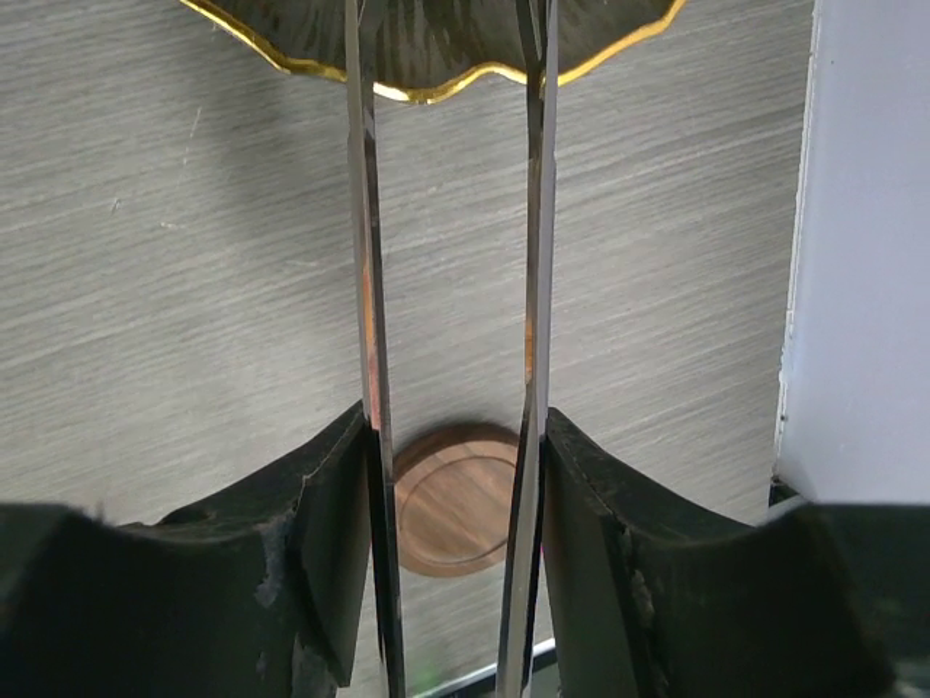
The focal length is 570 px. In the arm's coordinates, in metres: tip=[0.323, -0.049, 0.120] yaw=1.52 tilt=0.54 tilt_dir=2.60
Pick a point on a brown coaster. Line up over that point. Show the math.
Brown coaster: pixel (454, 487)
Going straight down, the gripper lands at: (393, 296)
Error right in the image ≈ 0.024 m
Error up in the image ≈ -0.097 m
Image right, in the arm's axes = (cos(yaw), sin(yaw)) = (cos(1.52), sin(1.52)) = (0.051, 0.999)
Image up, in the arm's axes = (-sin(yaw), cos(yaw)) = (-0.999, 0.051)
Move = error right × image right + error up × image up = 0.024 × (0.051, 0.999) + (-0.097) × (-0.999, 0.051) = (0.098, 0.019) m
Target = tip + move = (0.323, -0.049) + (0.098, 0.019) = (0.421, -0.030) m
Distance to move = √(0.098² + 0.019²) = 0.100 m
Lined up already (within 0.02 m)? 0.100 ≥ 0.02, so no
